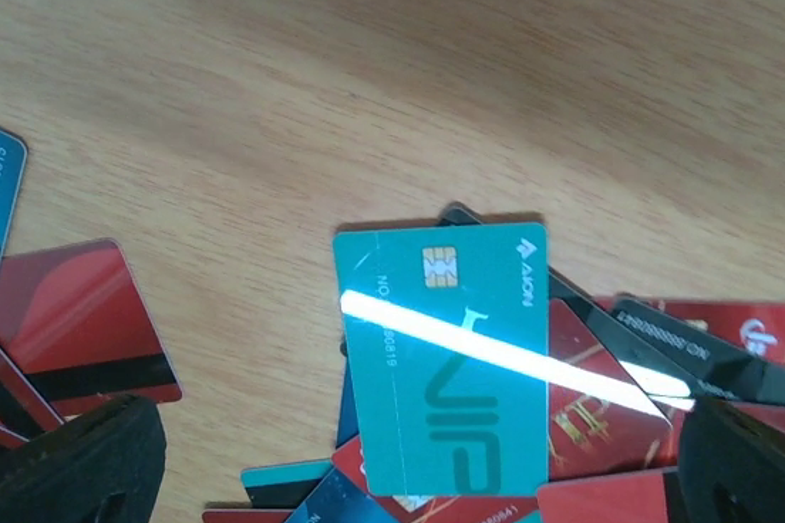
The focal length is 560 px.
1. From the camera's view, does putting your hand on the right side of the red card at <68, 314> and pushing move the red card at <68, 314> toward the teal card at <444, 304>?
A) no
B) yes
A
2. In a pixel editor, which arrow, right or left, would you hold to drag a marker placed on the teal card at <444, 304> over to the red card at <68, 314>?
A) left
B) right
A
